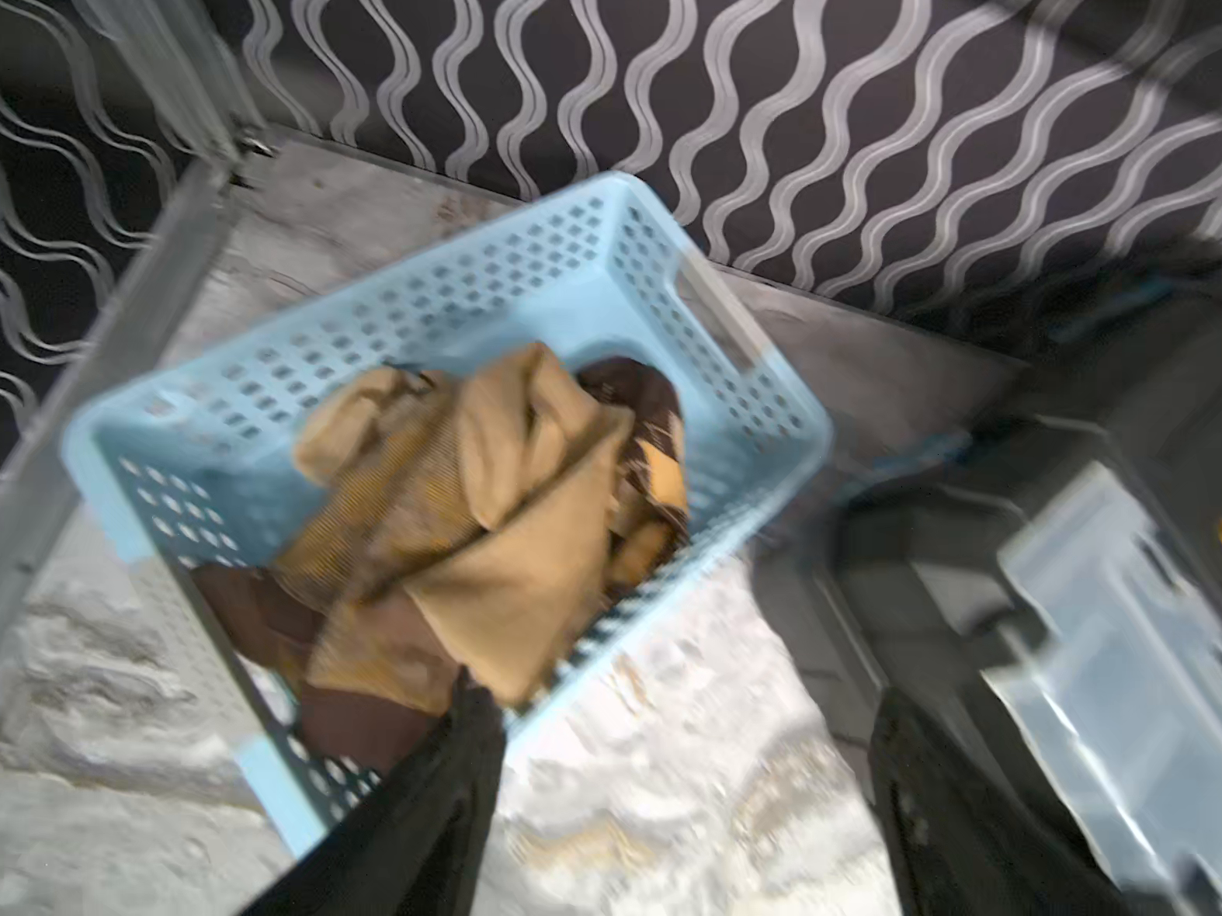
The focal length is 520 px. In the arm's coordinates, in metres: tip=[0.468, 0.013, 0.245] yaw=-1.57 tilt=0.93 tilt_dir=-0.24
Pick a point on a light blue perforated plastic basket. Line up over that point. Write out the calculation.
Light blue perforated plastic basket: at (583, 273)
Spot straight below the gripper: (585, 693)
Gap right in the image ≈ -0.013 m
Gap up in the image ≈ 0.259 m
Image right, in the arm's axes = (cos(yaw), sin(yaw)) = (cos(-1.57), sin(-1.57)) = (0.001, -1.000)
Image up, in the arm's axes = (-sin(yaw), cos(yaw)) = (1.000, 0.001)
Move = gap right × image right + gap up × image up = -0.013 × (0.001, -1.000) + 0.259 × (1.000, 0.001) = (0.259, 0.013) m
Target = tip + move = (0.468, 0.013) + (0.259, 0.013) = (0.727, 0.026) m
Length of the move = √(0.259² + 0.013²) = 0.259 m
Lined up before the move (within 0.02 m)? 0.259 ≥ 0.02, so no
